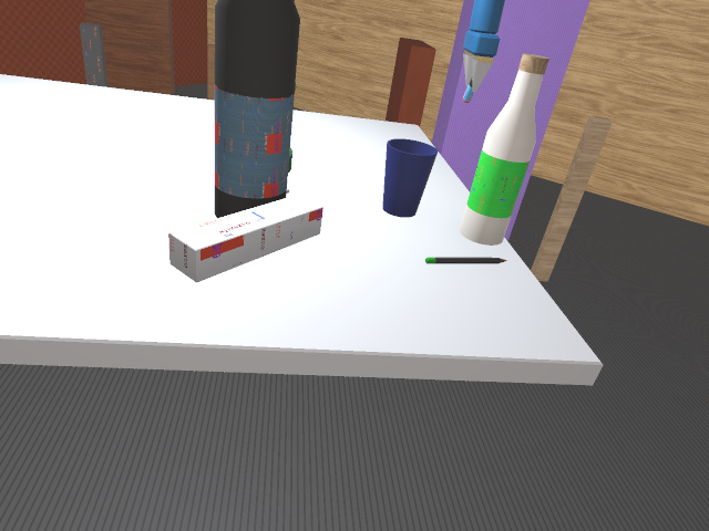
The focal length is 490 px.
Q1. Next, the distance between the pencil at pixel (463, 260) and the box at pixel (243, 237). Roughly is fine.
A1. I'd say 26cm.

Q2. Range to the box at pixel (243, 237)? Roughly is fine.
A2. Roughly 51cm.

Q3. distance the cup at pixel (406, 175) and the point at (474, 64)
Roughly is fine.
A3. Best guess: 26cm.

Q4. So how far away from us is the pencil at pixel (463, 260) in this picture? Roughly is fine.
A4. The depth is 59cm.

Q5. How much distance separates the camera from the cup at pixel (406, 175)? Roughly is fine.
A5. Its depth is about 65cm.

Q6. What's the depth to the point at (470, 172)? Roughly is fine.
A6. The camera is 229cm from the point at (470, 172).

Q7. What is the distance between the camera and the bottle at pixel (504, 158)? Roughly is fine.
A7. The depth is 60cm.

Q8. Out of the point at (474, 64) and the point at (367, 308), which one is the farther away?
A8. Looks like the point at (474, 64).

